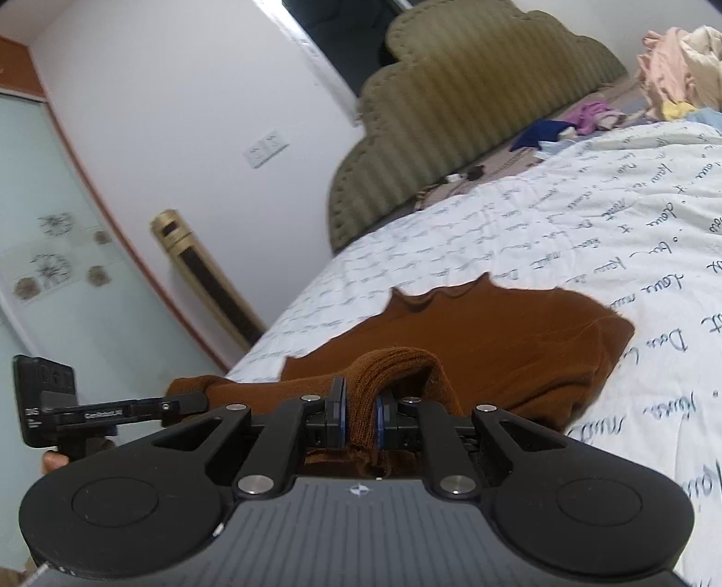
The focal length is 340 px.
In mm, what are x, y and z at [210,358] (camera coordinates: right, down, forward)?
(-694, 295, 1456)

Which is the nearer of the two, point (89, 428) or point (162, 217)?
point (89, 428)

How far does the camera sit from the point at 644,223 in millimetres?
303

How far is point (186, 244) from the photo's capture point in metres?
1.137

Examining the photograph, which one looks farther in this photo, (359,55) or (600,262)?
(359,55)

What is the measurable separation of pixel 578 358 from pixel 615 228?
0.225m

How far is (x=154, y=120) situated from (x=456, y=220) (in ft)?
4.430

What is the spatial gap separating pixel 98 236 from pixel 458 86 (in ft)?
5.480

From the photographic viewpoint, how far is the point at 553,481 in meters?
0.051

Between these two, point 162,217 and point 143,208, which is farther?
point 143,208

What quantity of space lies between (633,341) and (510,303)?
0.534 feet

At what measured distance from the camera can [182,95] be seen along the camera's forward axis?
1.168 metres

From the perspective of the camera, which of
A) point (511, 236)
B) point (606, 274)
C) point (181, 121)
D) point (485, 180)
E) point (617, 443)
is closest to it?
point (617, 443)

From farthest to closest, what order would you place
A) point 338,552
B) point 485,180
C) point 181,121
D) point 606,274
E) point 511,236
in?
point 181,121
point 485,180
point 511,236
point 606,274
point 338,552

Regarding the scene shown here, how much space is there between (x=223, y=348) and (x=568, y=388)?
151.2 centimetres

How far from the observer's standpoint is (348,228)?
1.392 metres

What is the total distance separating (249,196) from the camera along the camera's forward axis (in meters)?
1.340

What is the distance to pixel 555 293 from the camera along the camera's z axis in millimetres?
331

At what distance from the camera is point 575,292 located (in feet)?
1.024

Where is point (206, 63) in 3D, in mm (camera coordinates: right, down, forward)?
(-670, -1014, 1148)

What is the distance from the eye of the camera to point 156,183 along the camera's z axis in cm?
124.8

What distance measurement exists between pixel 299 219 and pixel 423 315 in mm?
1046

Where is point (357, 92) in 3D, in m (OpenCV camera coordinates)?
(-0.012, -0.894, 1.339)
